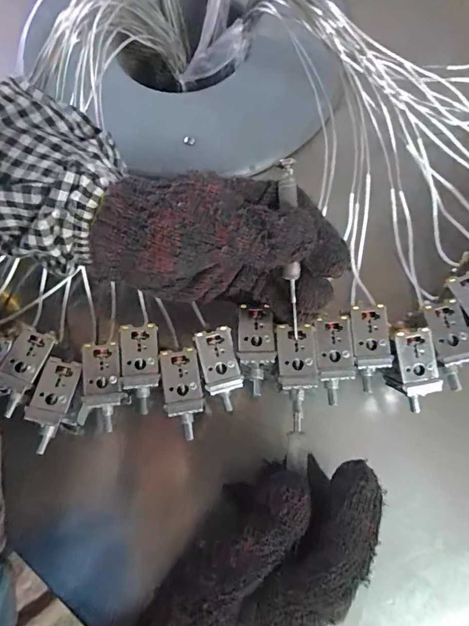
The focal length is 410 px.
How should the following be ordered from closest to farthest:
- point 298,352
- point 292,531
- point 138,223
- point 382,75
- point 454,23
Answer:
point 292,531 → point 138,223 → point 298,352 → point 382,75 → point 454,23

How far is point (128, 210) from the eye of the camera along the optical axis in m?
0.22

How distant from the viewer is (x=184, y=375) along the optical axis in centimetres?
24.2

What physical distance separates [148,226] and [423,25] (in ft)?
1.46

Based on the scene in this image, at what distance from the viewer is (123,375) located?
0.24 meters

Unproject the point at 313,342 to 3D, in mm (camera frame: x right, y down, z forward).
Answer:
(47, 17, 240)

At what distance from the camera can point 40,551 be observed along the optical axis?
0.29 meters

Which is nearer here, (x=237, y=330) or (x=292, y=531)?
(x=292, y=531)

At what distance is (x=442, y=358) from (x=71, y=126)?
275 millimetres

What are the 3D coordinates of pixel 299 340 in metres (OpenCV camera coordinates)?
(0.038, 0.016, 0.241)

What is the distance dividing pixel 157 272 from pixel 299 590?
0.560 ft

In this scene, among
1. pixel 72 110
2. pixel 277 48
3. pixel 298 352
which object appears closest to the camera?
pixel 298 352

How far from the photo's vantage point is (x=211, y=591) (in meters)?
0.18

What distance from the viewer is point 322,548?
0.617ft

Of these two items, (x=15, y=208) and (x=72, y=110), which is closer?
(x=15, y=208)

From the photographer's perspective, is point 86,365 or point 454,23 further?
point 454,23

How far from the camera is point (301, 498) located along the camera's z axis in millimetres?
198

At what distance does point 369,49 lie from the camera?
0.971 ft

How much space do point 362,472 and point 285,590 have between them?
6.3 centimetres

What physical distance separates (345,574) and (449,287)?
17.3 cm

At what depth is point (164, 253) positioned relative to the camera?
21.9 cm

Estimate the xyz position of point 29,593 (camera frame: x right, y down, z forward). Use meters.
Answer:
(-0.204, 0.279, 0.406)

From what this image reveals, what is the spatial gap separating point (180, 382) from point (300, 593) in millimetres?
119
